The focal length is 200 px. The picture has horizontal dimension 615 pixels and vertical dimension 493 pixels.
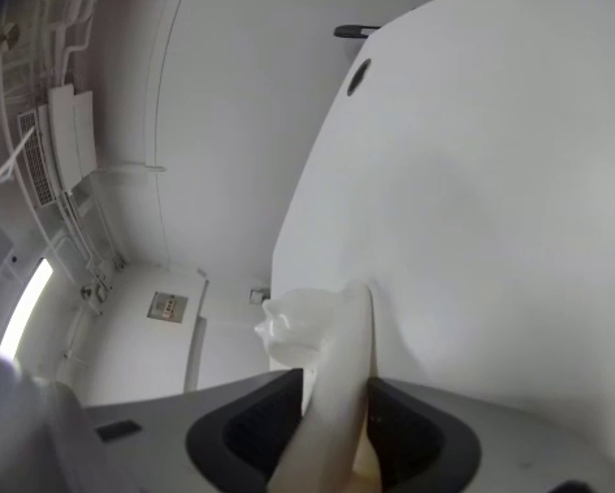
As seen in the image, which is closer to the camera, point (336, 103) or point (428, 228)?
point (428, 228)

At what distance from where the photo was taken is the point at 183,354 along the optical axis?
2.31m

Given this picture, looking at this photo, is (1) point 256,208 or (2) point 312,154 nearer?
(2) point 312,154

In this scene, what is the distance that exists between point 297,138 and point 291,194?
65.1 cm

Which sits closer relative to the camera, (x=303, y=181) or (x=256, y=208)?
(x=303, y=181)

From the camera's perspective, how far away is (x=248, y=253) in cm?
300.0

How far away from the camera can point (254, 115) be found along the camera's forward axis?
174.1cm

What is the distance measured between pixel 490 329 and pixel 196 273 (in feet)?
12.55

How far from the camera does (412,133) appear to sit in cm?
12.3

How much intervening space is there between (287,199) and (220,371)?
8.365ft

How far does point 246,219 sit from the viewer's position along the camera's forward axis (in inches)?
101.39

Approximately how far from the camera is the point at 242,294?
134.42 inches

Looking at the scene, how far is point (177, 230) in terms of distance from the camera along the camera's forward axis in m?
2.62

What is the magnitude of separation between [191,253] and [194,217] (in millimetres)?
711

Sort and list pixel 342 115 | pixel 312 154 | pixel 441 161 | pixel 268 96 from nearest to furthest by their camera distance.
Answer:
1. pixel 441 161
2. pixel 342 115
3. pixel 312 154
4. pixel 268 96

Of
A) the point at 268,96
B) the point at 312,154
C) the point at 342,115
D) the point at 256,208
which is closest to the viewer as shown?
the point at 342,115

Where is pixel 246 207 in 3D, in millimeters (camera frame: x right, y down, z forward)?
(-765, -493, 2455)

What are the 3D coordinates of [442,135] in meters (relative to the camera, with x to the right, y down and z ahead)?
(0.079, -0.071, 0.096)

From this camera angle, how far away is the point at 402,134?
0.14m

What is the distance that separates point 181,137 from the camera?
1807mm

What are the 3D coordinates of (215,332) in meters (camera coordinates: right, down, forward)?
(-1.479, 1.292, 2.785)

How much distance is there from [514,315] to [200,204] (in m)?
2.79

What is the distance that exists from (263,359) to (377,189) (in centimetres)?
323.9
